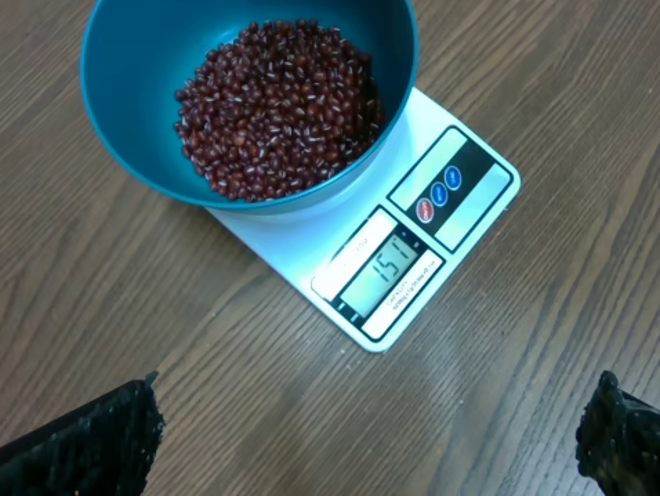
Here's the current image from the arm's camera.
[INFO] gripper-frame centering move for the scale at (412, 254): right: 21 mm; down: 56 mm
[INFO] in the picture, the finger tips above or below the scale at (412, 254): below
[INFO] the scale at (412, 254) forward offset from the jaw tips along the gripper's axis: 181 mm
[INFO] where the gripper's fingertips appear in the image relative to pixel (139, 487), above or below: above
